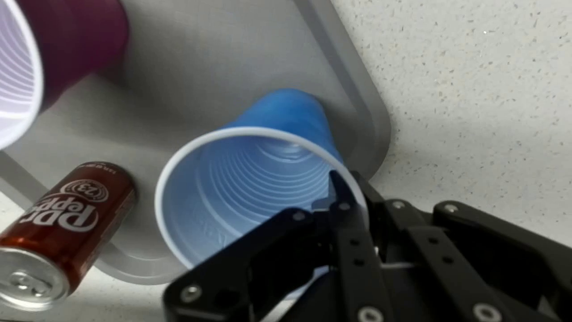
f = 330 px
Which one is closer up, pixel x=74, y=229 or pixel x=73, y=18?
Between pixel x=74, y=229 and pixel x=73, y=18, the lens is nearest to pixel x=73, y=18.
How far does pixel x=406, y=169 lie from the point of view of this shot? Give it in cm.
The estimated depth of pixel x=406, y=169 from the camera is 28.6cm.
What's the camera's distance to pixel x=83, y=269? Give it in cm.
Pixel x=83, y=269 lies at roughly 21.4cm from the camera.
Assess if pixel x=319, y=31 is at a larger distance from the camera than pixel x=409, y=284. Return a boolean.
True
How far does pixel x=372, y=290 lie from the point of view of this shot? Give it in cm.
The range from the camera to pixel x=372, y=290 is 7.6cm.
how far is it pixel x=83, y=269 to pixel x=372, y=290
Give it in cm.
The segment joining pixel x=83, y=269 and pixel x=372, y=290 has a length of 21.1cm.
